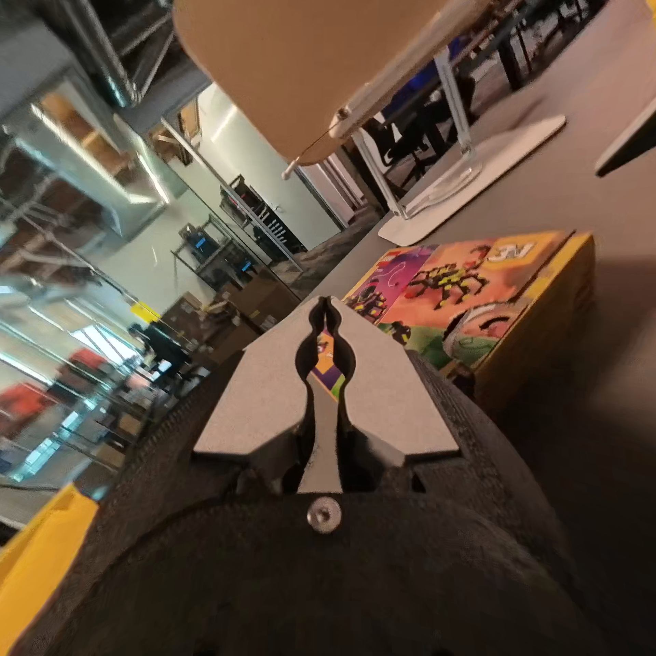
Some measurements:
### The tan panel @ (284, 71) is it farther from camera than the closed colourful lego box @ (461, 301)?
yes

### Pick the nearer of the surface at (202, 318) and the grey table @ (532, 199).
the grey table @ (532, 199)

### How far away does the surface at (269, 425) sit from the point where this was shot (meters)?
~0.071 m

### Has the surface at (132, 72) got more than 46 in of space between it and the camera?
yes

